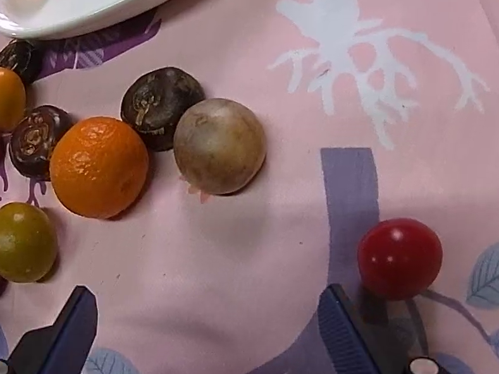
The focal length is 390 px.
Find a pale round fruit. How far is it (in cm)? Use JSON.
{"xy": [220, 146], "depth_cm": 15.3}
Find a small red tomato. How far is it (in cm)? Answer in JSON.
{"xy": [399, 251], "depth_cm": 12.4}
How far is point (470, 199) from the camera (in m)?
0.140
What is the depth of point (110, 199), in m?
0.169
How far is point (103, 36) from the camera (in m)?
0.236
